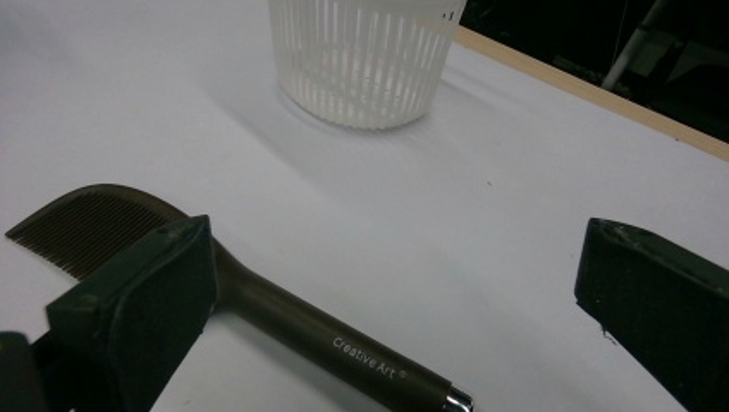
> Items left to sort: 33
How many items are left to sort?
33 items
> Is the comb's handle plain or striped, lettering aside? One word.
Plain
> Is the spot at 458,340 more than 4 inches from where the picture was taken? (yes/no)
yes
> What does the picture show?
A dark comb with a long handle and a translucent white slotted basket sit on a white table, with two dark gripper fingers in the foreground.
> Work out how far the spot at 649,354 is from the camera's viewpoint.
2.8 inches
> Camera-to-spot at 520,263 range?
7.7 inches
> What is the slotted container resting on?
It is resting on the white tabletop.
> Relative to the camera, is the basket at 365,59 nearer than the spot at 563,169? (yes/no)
yes
